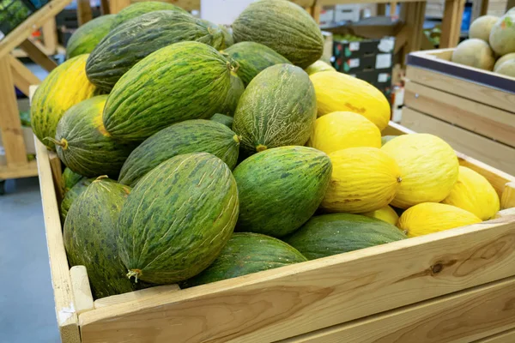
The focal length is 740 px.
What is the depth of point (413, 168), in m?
1.563
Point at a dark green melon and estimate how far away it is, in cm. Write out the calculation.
Pixel: (144, 43)
Opposite edges: (86, 65), (206, 21)
Size in pixels = √((206 − 86)² + (65 − 21)²) = 128 px
Physical size ≈ 28.0 cm
Distance = focal length × physical size / size in pixels = 740 × 28.0 / 128 = 161.9 cm
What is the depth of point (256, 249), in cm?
130.5
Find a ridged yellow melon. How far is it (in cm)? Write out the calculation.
Pixel: (434, 219)
Opposite edges: (398, 221), (480, 219)
Size in pixels = √((480 − 398)² + (221 − 219)²) = 82 px
Physical size ≈ 16.4 cm
Distance = focal length × physical size / size in pixels = 740 × 16.4 / 82 = 148.0 cm
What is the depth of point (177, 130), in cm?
141.9
